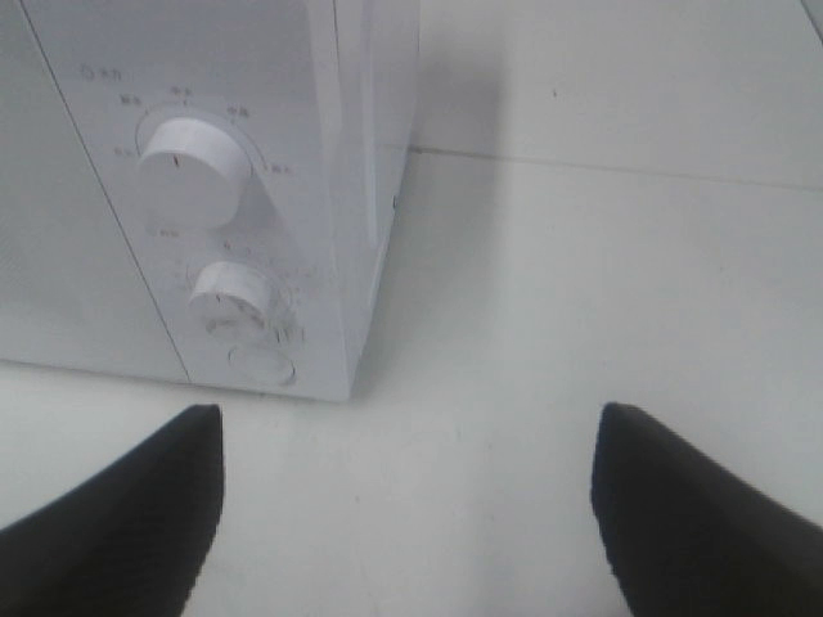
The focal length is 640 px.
Looking down the gripper's axis, the fingertips are behind the knob at (193, 167) by 5 inches.
In the plane normal to the approach direction, the tool must move to align with the knob at (193, 167) by 3 inches to the left and 1 inch up.
